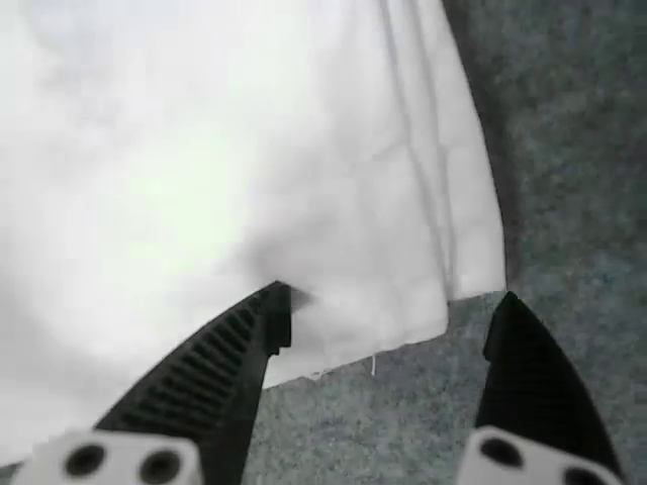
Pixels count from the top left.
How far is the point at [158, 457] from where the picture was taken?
7.2 centimeters
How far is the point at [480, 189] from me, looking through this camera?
11.6 centimeters
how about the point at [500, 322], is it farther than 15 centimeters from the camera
nope
